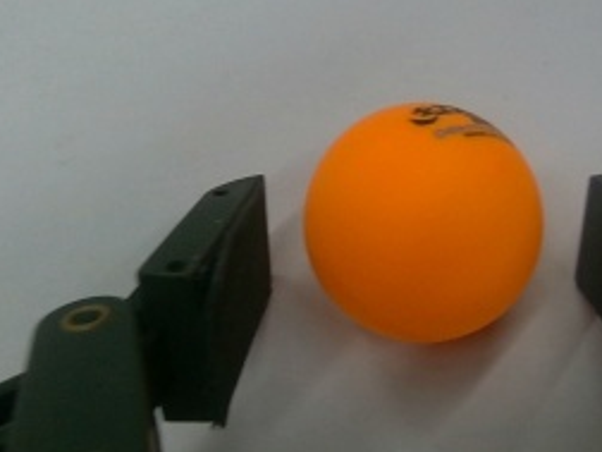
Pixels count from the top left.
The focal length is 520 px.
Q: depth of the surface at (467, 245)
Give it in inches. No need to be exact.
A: 3
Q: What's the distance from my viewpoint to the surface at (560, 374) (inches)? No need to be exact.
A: 4
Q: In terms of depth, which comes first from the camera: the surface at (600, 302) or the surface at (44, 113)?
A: surface at (600, 302)
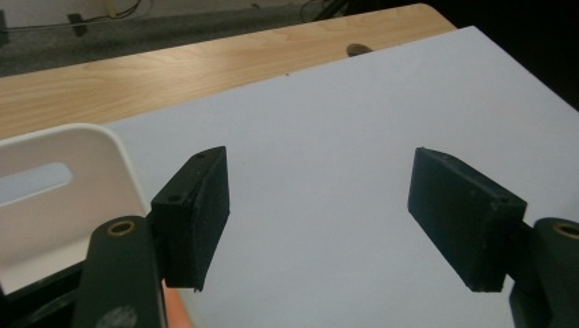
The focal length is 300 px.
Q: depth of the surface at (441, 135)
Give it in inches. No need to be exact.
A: 14
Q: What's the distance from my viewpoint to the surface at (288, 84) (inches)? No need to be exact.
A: 13
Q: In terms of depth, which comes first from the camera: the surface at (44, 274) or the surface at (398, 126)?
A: surface at (44, 274)
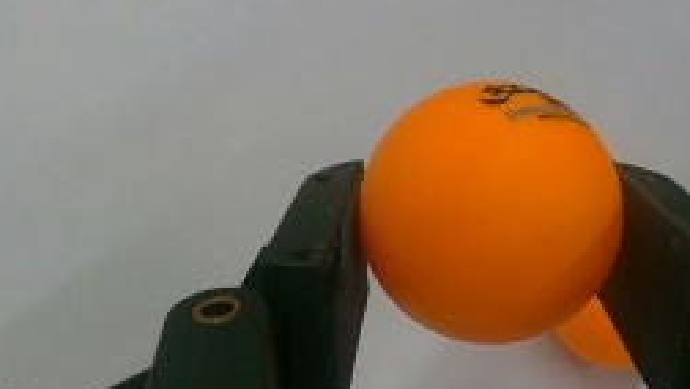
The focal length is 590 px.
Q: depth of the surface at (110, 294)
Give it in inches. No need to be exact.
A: 8
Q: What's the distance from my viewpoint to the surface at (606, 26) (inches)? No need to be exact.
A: 11
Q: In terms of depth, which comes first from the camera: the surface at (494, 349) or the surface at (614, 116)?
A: surface at (494, 349)
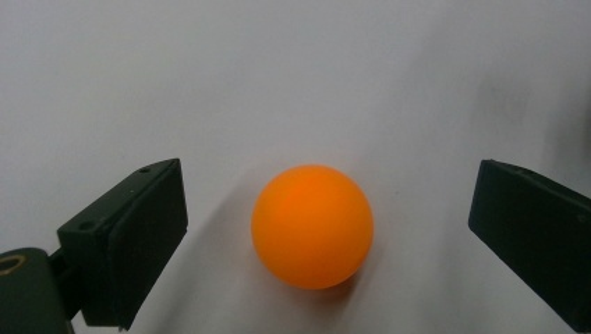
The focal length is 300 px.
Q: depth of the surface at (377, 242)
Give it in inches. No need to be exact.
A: 5
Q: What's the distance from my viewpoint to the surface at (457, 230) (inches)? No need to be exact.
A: 5
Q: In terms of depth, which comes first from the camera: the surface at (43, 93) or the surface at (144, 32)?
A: surface at (43, 93)
